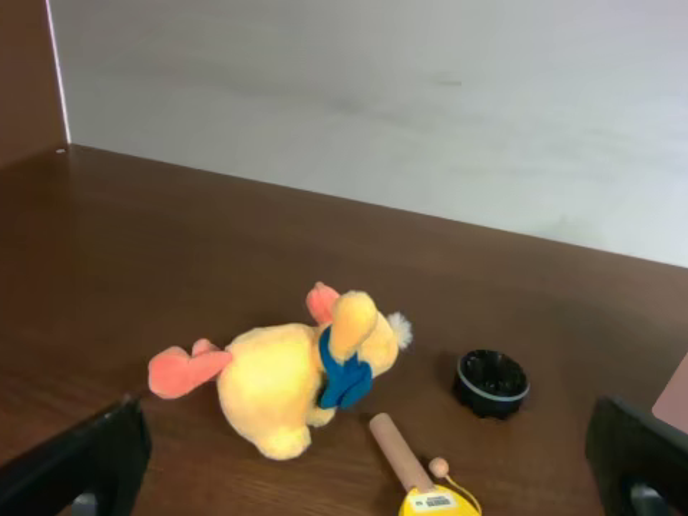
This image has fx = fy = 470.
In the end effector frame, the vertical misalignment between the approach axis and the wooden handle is 15.7 centimetres down.
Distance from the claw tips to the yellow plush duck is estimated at 17.9 centimetres.
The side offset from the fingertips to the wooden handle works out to 1.9 centimetres right.
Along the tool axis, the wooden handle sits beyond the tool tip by 12.4 centimetres.
